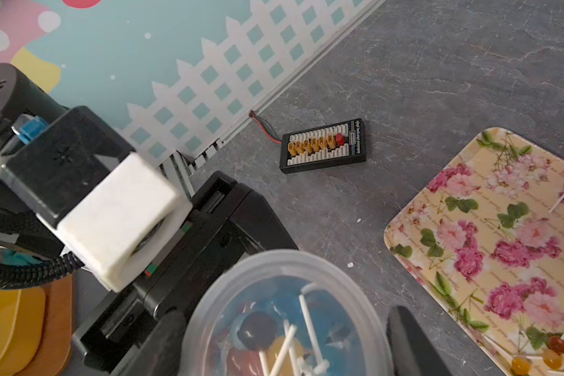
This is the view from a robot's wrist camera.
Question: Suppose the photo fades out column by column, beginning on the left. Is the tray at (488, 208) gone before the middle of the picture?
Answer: no

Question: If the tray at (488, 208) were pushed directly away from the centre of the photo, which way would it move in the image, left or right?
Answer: right

